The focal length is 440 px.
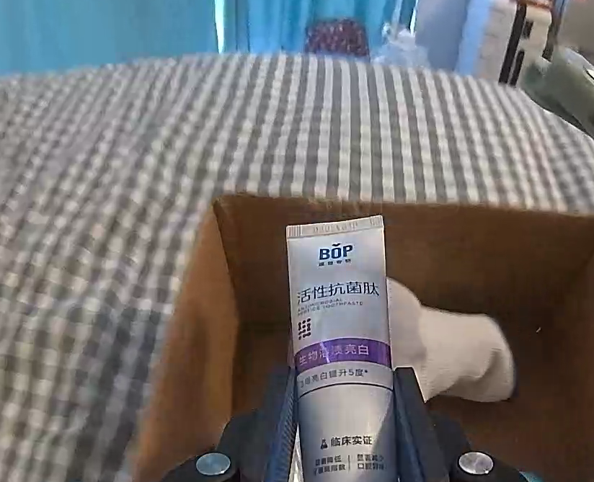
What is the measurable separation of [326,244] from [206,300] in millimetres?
88

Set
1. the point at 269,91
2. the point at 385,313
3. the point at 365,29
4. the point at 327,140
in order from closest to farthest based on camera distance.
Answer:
the point at 385,313 < the point at 327,140 < the point at 269,91 < the point at 365,29

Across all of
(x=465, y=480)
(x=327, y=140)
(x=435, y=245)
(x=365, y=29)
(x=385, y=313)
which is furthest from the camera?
(x=365, y=29)

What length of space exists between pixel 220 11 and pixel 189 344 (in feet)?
6.93

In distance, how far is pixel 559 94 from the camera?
69 mm

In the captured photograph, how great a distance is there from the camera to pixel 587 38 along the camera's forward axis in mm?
1344

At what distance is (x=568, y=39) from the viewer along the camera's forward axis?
136.7 cm

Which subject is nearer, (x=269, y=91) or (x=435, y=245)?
(x=435, y=245)

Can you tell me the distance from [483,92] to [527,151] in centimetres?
10.0

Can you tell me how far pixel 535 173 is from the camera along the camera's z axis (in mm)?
367

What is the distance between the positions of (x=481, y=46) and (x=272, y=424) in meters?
1.73

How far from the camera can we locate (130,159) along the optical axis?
370 millimetres

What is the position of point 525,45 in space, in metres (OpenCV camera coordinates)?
(0.839, -0.759, 1.397)

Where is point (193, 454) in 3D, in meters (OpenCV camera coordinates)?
(-0.042, 0.082, 0.156)

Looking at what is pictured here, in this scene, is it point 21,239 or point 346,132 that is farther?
point 346,132

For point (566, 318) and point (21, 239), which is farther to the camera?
point (21, 239)

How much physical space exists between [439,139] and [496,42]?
1.37 m

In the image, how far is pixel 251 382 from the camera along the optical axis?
240 millimetres

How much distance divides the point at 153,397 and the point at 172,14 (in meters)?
1.58

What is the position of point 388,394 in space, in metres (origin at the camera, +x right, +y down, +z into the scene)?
(0.020, 0.035, 0.095)

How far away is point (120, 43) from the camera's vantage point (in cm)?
111.3

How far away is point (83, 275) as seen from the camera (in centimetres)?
27.3

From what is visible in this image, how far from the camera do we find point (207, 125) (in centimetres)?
40.1
